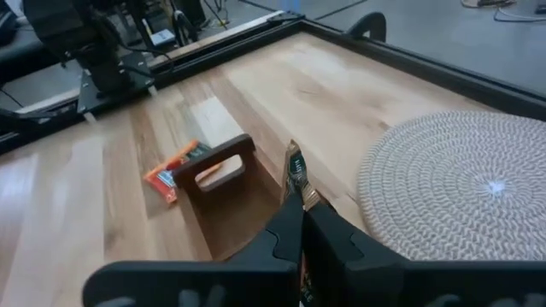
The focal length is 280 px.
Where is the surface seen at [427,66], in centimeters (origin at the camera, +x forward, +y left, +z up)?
(33.2, -18.7, 10.5)

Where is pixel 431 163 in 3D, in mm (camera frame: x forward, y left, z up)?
(237, -137, -9)

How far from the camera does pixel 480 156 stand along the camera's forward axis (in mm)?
231

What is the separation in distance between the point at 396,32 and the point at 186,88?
2.523 meters

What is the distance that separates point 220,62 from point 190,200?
362 mm

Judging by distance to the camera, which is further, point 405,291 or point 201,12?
point 201,12

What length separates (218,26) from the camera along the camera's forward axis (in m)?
3.340

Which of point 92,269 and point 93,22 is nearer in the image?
point 92,269

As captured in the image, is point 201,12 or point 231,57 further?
point 201,12

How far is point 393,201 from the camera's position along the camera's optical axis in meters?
0.218

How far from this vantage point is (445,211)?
203 mm

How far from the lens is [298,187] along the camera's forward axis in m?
0.106

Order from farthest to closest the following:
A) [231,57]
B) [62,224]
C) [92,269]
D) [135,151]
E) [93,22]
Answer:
[231,57] > [93,22] > [135,151] > [62,224] > [92,269]

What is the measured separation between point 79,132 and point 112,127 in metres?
0.058

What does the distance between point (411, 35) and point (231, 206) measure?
264.5 centimetres

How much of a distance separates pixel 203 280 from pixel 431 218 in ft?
0.689

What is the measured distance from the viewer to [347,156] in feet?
0.902

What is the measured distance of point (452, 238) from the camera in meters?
0.187

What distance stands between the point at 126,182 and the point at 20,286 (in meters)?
0.124

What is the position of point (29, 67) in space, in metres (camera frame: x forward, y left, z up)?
(0.707, 0.625, 0.219)

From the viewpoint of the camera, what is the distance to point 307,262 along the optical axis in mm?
90

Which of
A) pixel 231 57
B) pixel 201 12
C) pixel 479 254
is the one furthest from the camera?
pixel 201 12

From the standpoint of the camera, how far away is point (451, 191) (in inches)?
8.39
